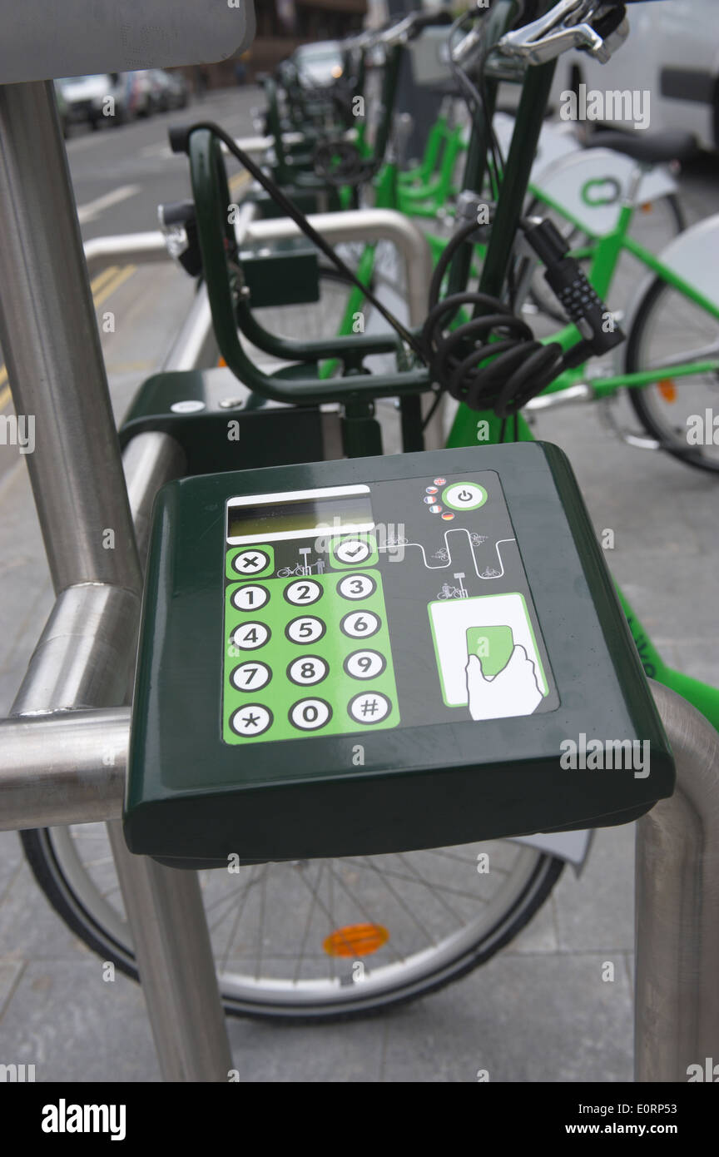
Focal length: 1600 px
[request] how far is it the green payment terminal at (384, 664) to the spot at (677, 557)
(in feet) Round it. Format: JSON
[reply] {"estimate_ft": 5}
[request] Range to the bicycle tyre at (299, 1014) (feet)? Round it. Format: JSON
[reply] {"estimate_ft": 6}
[request] How far is the lcd display screen at (299, 516) to the bicycle tyre at (299, 1014) (feet)? Round it. Format: JSON
[reply] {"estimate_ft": 3}
[request] Is the bicycle wheel at (318, 921) nearer the camera than the green payment terminal at (384, 664), or is it the reverse? Format: JSON
[reply] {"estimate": "green payment terminal"}
[request] Is the lcd display screen more than 2 ft from where the picture was taken? Format: JSON
[reply] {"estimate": true}
